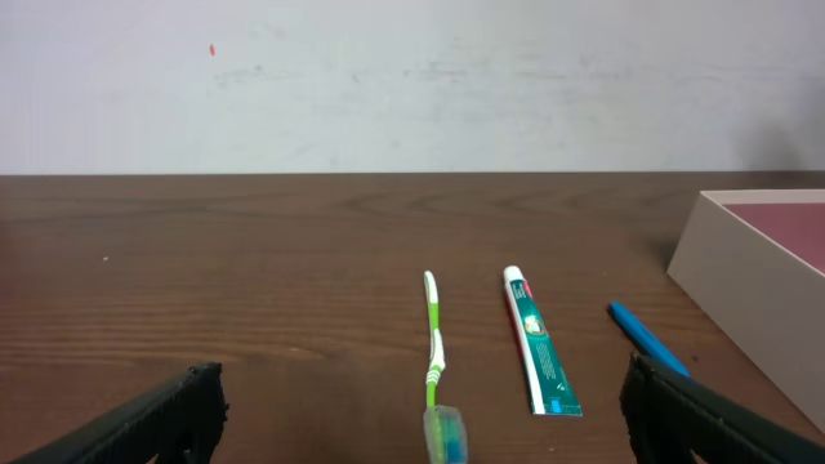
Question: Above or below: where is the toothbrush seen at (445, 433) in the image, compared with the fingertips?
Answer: below

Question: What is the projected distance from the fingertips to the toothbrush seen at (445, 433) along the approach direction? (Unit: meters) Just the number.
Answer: 0.102

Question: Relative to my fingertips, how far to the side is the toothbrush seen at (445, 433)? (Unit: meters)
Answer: right 0.019

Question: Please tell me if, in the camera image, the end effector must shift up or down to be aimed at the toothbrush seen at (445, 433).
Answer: down

